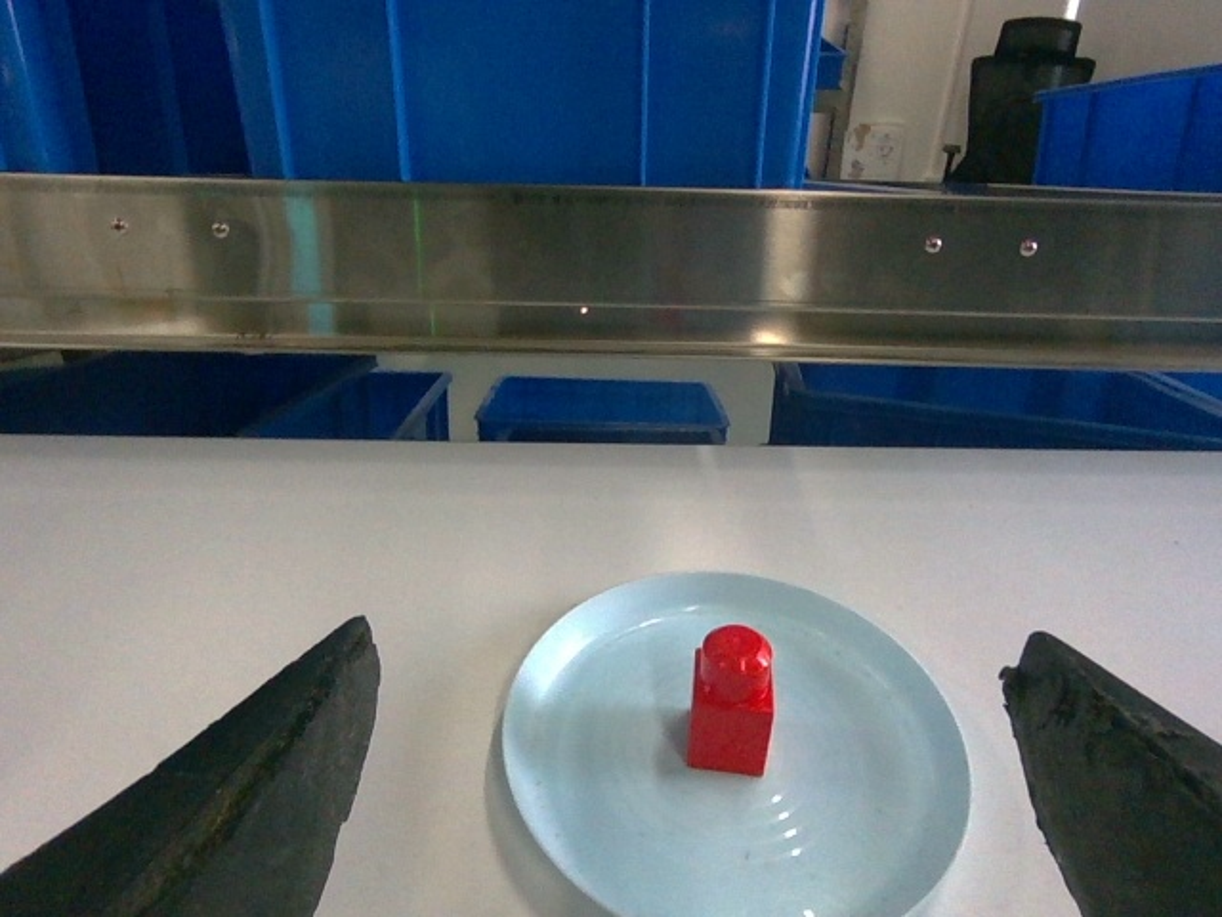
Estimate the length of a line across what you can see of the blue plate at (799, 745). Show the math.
Actual size ≈ 18.5 cm
Opposite edges: (501, 745), (965, 745)
Size in pixels = 965 - 501 = 464 px
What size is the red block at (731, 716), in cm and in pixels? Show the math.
Actual size ≈ 6.1 cm
Opposite edges: (725, 773), (741, 625)
Size in pixels = √((741 - 725)² + (773 - 625)²) = 149 px
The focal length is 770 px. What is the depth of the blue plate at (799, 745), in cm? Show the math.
Distance from the camera = focal length × actual size / size in pixels = 770 × 18.5 / 464 = 30.7 cm
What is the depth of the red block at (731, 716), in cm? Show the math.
Distance from the camera = focal length × actual size / size in pixels = 770 × 6.1 / 149 = 31.5 cm
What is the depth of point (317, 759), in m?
0.08
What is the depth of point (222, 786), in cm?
6.8
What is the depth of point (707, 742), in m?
0.30
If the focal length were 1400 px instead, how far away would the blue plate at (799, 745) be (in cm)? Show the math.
Distance from the camera = focal length × actual size / size in pixels = 1400 × 18.5 / 464 = 55.8 cm
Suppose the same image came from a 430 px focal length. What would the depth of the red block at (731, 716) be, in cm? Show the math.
Distance from the camera = focal length × actual size / size in pixels = 430 × 6.1 / 149 = 17.6 cm
